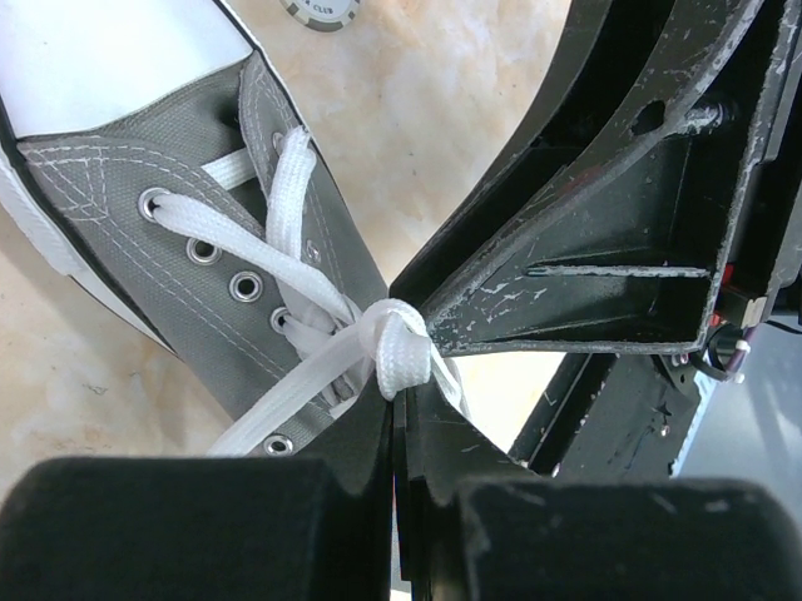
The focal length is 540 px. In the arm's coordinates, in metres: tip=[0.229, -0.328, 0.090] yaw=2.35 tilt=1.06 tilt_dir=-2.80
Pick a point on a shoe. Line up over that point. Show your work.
Shoe: at (145, 150)
Where the gripper would land: (282, 356)
Error right in the image ≈ -0.062 m
Error up in the image ≈ 0.055 m
Image right, in the arm's axes = (cos(yaw), sin(yaw)) = (cos(2.35), sin(2.35)) = (-0.703, 0.711)
Image up, in the arm's axes = (-sin(yaw), cos(yaw)) = (-0.711, -0.703)
Move = error right · image right + error up · image up = -0.062 · (-0.703, 0.711) + 0.055 · (-0.711, -0.703) = (0.004, -0.083) m
Target = tip + move = (0.229, -0.328) + (0.004, -0.083) = (0.233, -0.411) m
Length of the move = √(0.004² + (-0.083)²) = 0.083 m
Already lined up (within 0.02 m)? 0.083 ≥ 0.02, so no
